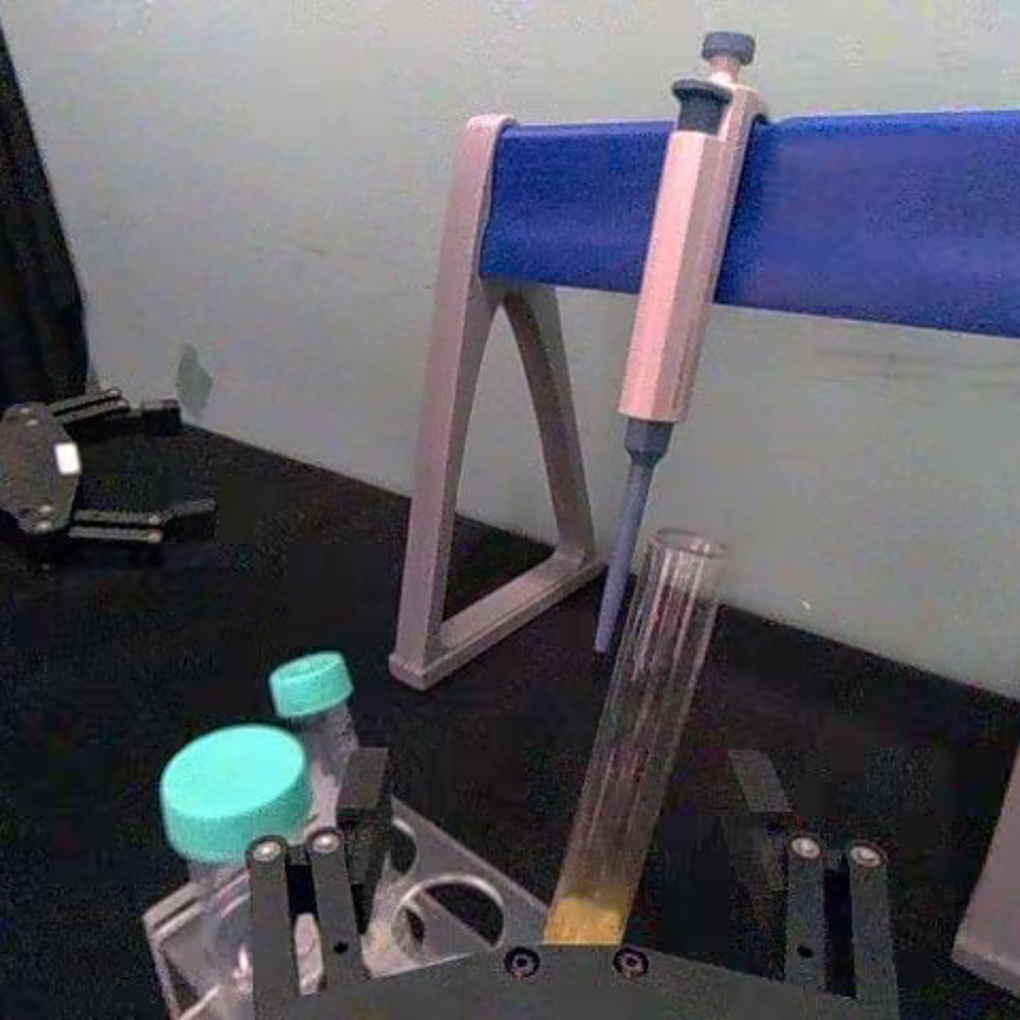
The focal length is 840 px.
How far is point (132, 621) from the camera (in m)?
0.50
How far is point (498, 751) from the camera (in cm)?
39.1
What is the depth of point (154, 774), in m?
0.38
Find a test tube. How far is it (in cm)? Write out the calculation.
Pixel: (668, 627)
Edge pixels: (597, 731), (675, 752)
Span in pixels = sqrt((675 - 597)**2 + (752 - 731)**2) = 81 px
Physical span ~ 1.8 cm
Distance = focal length * physical span / span in pixels = 840 * 1.8 / 81 = 18.7 cm
